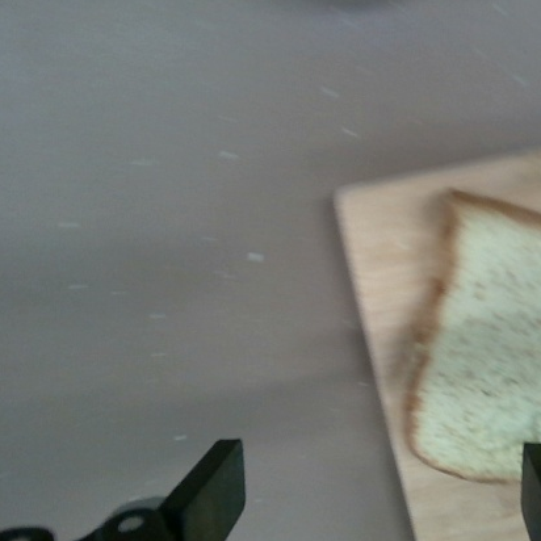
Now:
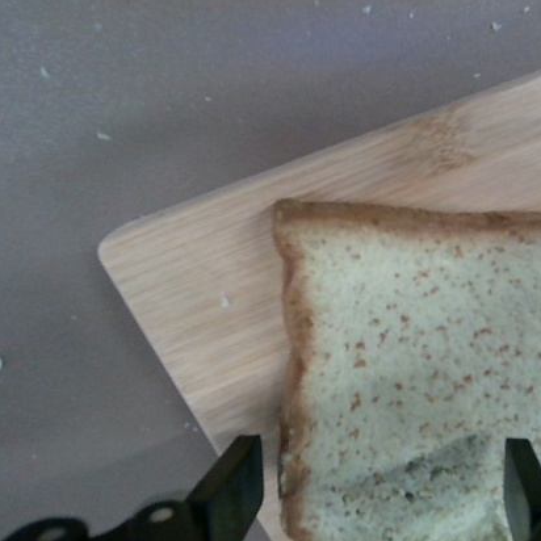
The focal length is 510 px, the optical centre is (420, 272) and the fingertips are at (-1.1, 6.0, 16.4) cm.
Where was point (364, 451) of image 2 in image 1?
[465, 354]
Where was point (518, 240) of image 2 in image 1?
out of view
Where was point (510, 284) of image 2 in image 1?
out of view
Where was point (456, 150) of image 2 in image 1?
out of view
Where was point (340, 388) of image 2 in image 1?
[462, 309]
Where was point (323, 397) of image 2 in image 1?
[450, 312]
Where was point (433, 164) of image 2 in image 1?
out of view
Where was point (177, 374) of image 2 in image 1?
[361, 284]
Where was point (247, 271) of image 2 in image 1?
[418, 228]
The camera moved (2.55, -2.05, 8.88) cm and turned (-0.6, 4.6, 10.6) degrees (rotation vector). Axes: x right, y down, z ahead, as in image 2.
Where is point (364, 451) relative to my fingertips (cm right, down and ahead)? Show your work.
Same point in image 1: (465, 354)
Lens distortion: small
Without the rotation = (465, 354) rotated by (0.6, -4.6, -10.6) degrees = (438, 342)
Parallax in y = 342 - 451 = -109 px
Pixels from centre = 342 - 272 = 70 px
Depth = (focal length × move down - pixels from centre × move ahead) / parallax = (510 × (-2.05) - 70 × 8.88) / (-109) = (-1045.5 - 621.6) / (-109) = -1667.1 / (-109) = 15.3 cm
Right of the camera = (x - centre x) × depth / focal length = (364 - 420) × 15.3 / 510 = -1.7 cm
Down from the camera = (y - centre y) × depth / focal length = (451 - 272) × 15.3 / 510 = 5.4 cm
From the fingertips = (right, down, depth) - fingertips = (-1.7, 5.4, 15.3) - (-1.1, 6.0, 16.4) = (-0.6, -0.6, -1.1) cm
Between the fingers? yes
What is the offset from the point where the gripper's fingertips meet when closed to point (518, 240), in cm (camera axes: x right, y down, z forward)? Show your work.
Same point in image 1: out of view, so can't triangulate
Depth by eye ≈ 14.8 cm
Right of the camera = (x - centre x) × depth / focal length = (518 - 420) × 14.8 / 510 = 2.8 cm
Down from the camera = (y - centre y) × depth / focal length = (240 - 272) × 14.8 / 510 = -0.9 cm
From the fingertips = (right, down, depth) - fingertips = (2.8, -0.9, 14.8) - (-1.1, 6.0, 16.4) = (3.9, -6.9, -1.6) cm
Between the fingers? no
